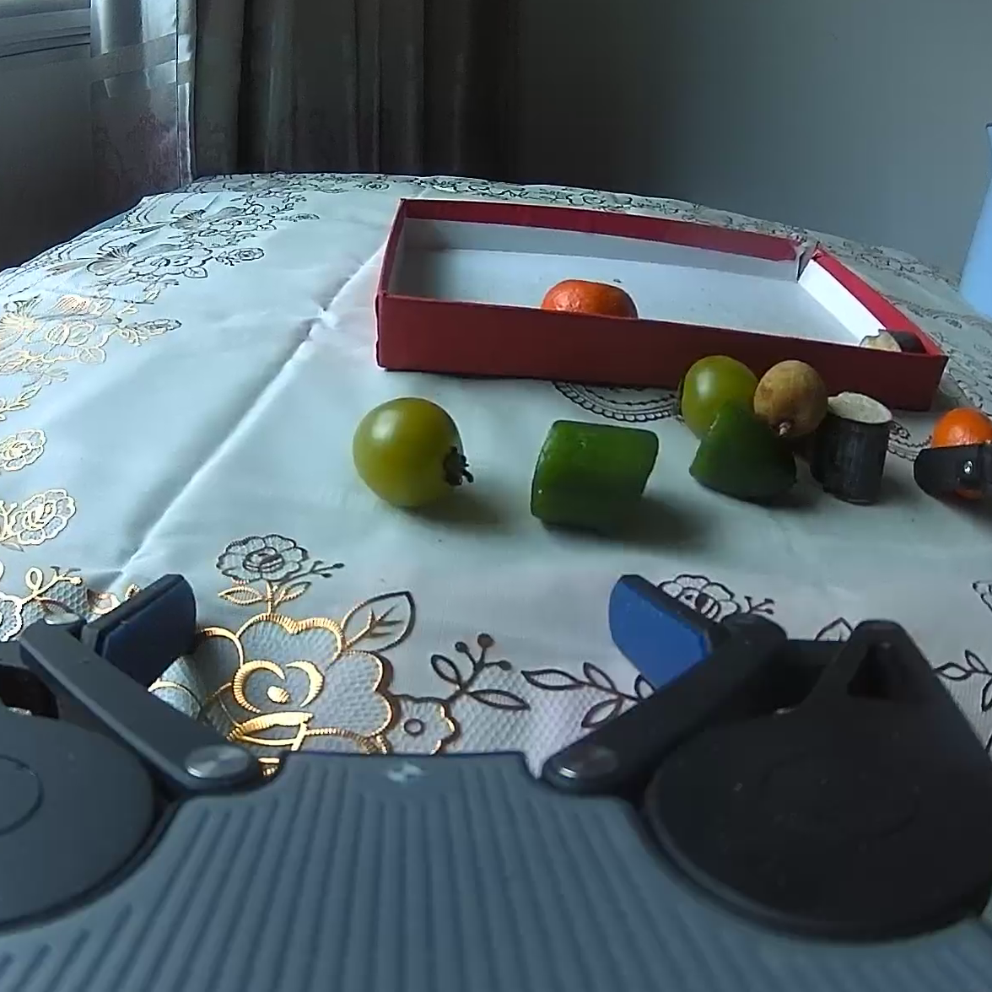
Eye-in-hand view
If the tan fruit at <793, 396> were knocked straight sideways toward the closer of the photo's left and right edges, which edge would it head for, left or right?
Right.
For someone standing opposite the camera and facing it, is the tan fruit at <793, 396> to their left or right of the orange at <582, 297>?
Left.
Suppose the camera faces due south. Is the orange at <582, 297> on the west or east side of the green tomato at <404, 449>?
West.
